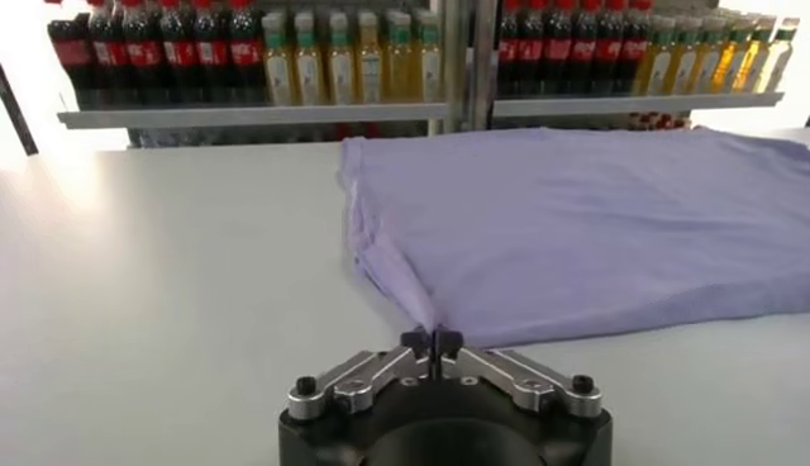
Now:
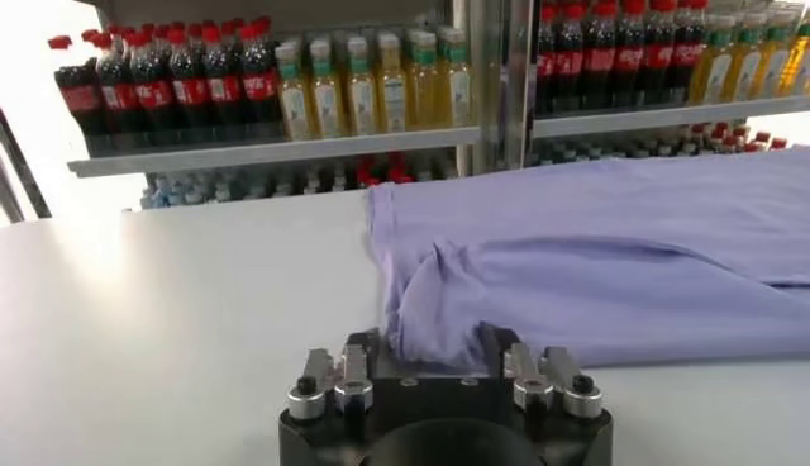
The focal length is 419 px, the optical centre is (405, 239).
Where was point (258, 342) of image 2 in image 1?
[257, 234]
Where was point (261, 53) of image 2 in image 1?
[248, 21]
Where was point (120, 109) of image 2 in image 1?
[111, 65]
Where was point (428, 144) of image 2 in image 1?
[400, 117]
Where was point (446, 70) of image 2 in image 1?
[419, 49]
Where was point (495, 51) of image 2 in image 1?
[463, 35]
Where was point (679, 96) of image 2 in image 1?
[625, 87]
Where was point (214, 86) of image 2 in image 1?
[203, 50]
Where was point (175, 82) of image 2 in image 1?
[165, 43]
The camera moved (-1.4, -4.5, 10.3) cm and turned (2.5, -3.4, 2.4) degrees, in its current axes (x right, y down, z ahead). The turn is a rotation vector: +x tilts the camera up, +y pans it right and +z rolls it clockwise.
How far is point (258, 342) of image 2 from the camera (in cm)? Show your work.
Match in image 1: (257, 234)
Lens distortion: small
Corrected for the turn = (257, 234) rotated by (-2.5, 3.4, -2.4) degrees = (285, 258)
Disparity in y = 258 - 342 = -84 px
Pixels from centre = 258 - 239 = 19 px
Depth = (focal length × move down - pixels from centre × move ahead) / disparity = (419 × (-4.5) - 19 × 10.3) / (-84) = (-1885.5 - 195.7) / (-84) = -2081.2 / (-84) = 24.8 cm
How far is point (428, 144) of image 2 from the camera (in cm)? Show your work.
Match in image 1: (400, 117)
Lens distortion: small
Corrected for the turn = (400, 117) rotated by (-2.5, 3.4, -2.4) degrees = (420, 136)
Disparity in x = 420 - 428 = -8 px, too small to triangulate
Depth ≈ 94.9 cm
